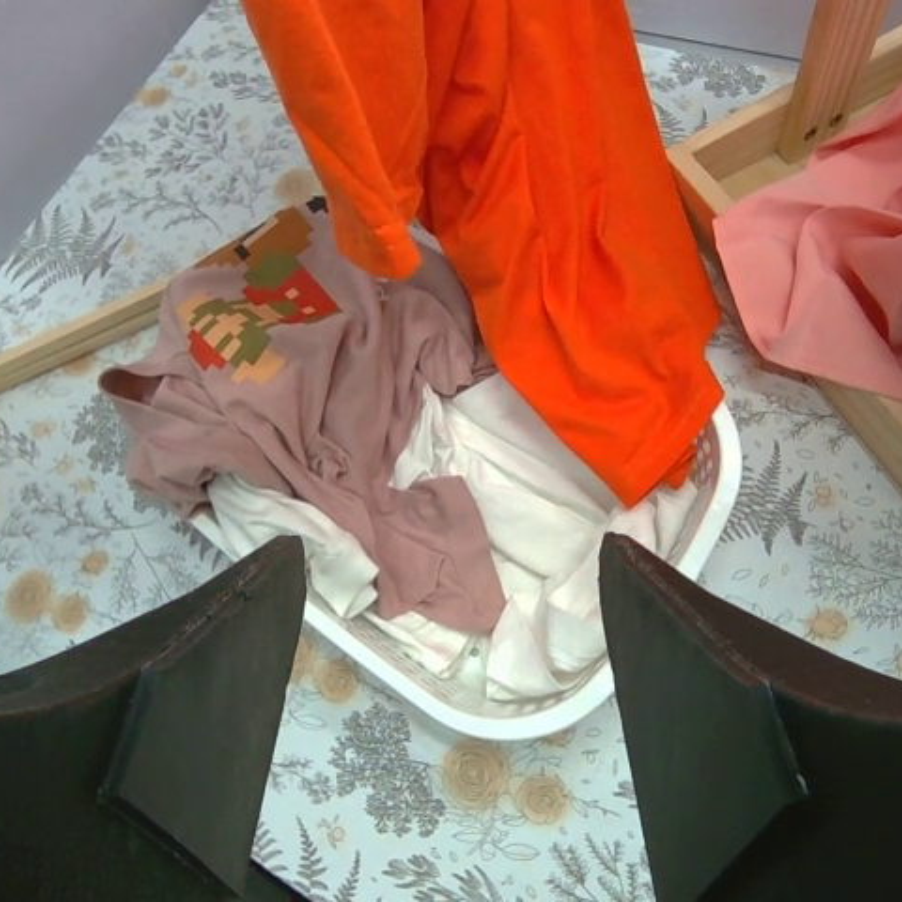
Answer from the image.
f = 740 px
[request] How far forward along the tool axis does the basket at pixel x=453, y=703 sit relative to the gripper's fingertips?
[reply] 69mm
